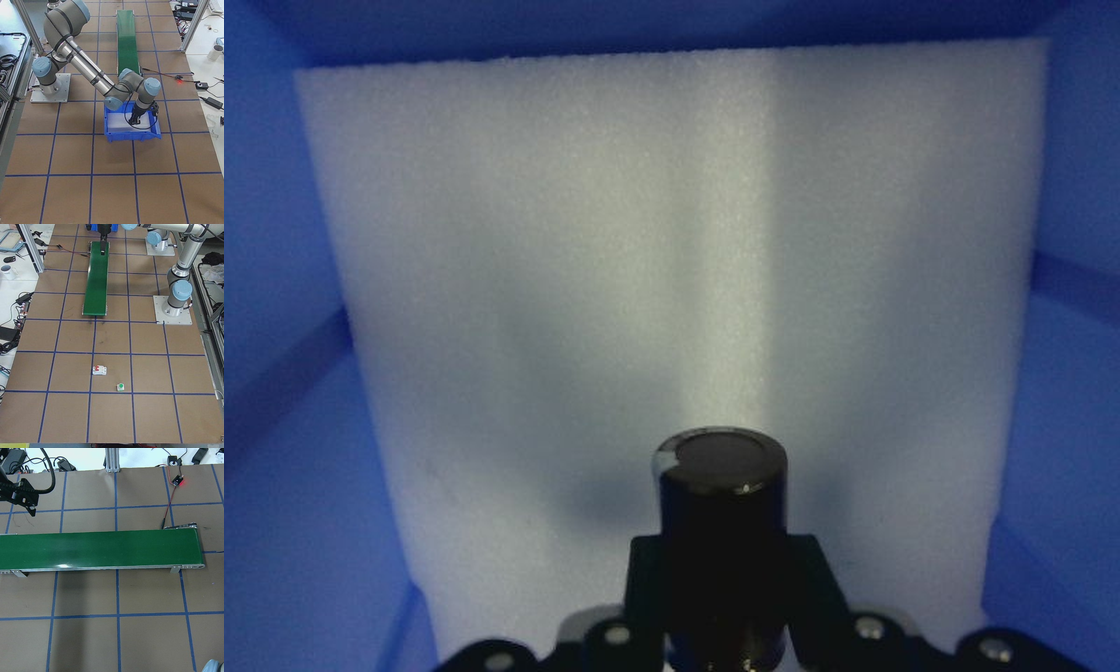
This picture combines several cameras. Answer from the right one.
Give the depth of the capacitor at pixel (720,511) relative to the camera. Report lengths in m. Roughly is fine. About 0.14 metres
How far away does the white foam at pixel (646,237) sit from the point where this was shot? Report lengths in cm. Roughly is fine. About 18 centimetres
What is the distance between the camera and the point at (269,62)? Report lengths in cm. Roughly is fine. About 15 centimetres
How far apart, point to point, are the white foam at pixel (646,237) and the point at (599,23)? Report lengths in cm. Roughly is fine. About 5 centimetres
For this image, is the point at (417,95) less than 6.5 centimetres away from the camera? No
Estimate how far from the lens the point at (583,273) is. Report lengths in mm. About 181 millimetres
